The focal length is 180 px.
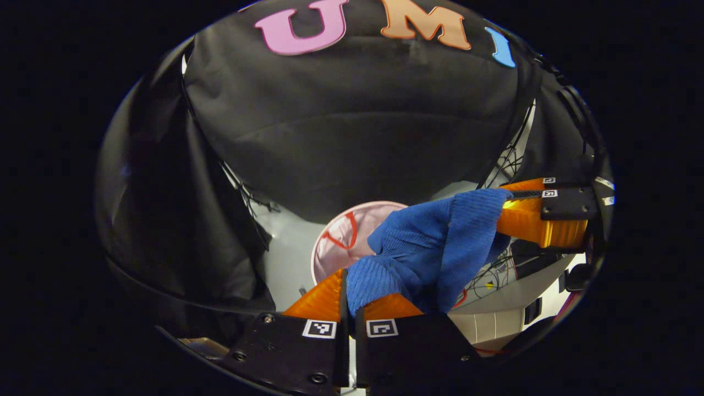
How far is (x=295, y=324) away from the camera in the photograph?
0.197 feet

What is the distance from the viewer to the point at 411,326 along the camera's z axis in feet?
0.185

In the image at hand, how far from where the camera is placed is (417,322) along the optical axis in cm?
5.9

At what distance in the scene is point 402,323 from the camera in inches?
2.38

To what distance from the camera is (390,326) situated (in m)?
0.059
